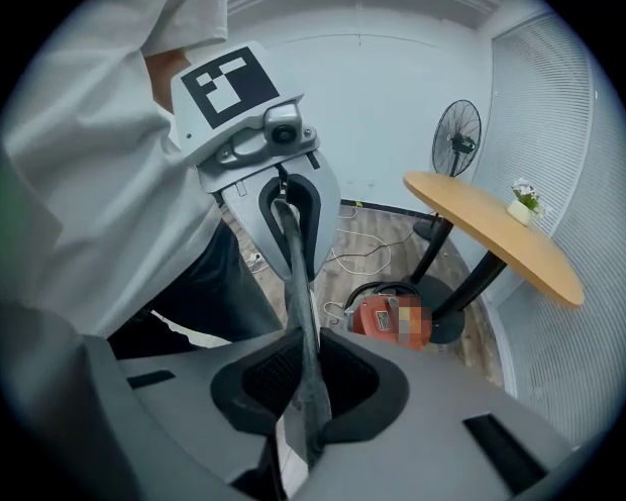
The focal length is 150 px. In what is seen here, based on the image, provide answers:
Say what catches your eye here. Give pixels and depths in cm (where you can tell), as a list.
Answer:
- standing fan (455, 135)
- orange vacuum cleaner (391, 318): 42.0 cm
- round wooden table (491, 231)

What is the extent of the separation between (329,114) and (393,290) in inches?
73.48

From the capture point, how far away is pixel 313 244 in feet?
0.417

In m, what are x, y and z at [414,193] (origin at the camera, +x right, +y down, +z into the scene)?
(0.337, -0.192, 0.435)

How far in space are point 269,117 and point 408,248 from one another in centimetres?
159.3

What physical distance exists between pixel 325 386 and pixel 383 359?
56 mm

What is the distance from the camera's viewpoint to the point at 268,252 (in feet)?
0.405

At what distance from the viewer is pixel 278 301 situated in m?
0.942

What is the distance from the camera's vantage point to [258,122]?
0.089m

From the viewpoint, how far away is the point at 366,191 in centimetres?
184.0

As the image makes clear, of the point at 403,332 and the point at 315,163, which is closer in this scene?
the point at 315,163

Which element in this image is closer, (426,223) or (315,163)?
(315,163)

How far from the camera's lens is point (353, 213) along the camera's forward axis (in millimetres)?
1839

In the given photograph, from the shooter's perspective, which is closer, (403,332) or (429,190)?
(403,332)

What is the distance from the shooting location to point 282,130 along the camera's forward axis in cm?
8.8

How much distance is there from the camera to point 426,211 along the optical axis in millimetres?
1761

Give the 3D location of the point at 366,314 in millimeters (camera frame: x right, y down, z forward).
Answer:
(163, 197, 430)

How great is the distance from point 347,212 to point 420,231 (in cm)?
90.5
